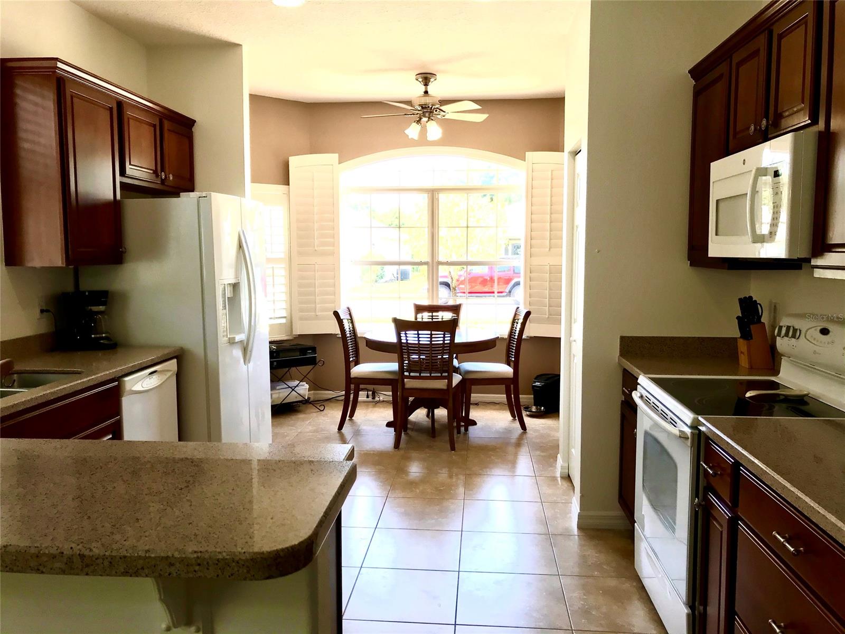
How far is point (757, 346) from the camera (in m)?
3.15
